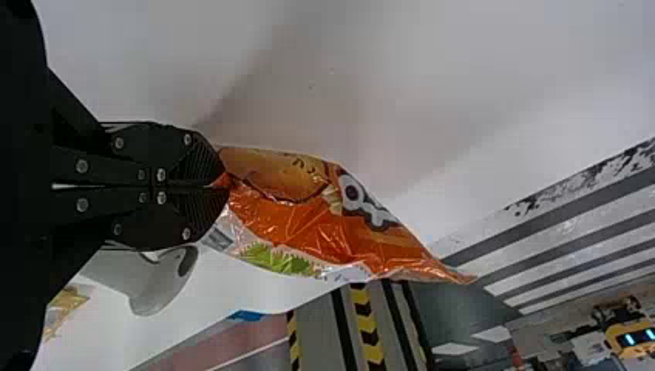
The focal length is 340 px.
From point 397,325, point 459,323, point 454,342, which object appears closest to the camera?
point 397,325

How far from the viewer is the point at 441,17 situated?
250mm

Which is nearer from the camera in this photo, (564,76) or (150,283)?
(564,76)

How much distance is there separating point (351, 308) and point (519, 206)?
134.0 cm

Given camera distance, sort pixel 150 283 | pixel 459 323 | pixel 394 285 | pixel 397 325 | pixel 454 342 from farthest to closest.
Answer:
pixel 454 342 → pixel 459 323 → pixel 394 285 → pixel 397 325 → pixel 150 283

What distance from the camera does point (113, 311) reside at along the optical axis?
0.63 m

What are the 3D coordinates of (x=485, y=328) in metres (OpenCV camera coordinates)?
(2.555, 2.414, 5.565)

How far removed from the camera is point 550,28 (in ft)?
0.91

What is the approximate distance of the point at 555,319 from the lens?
5.72m

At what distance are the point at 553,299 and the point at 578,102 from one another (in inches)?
216.08

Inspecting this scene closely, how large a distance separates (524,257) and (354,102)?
10.918 ft

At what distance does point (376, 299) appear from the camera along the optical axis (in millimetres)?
2514

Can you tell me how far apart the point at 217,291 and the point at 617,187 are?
2747mm

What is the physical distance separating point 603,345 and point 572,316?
1.76 m

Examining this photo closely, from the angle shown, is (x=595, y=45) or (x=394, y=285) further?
(x=394, y=285)

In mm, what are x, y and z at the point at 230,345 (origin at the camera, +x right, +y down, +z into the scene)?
(-1085, 1723, 3558)

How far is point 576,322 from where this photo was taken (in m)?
6.22

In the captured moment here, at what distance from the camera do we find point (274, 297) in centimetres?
63.4

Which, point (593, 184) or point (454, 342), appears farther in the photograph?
point (454, 342)

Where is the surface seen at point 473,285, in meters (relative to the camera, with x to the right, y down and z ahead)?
(1.453, 1.046, 3.452)

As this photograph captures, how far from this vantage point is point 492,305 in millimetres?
4312

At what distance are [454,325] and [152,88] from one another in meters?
5.42

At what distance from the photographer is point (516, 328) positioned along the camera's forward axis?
18.180 ft
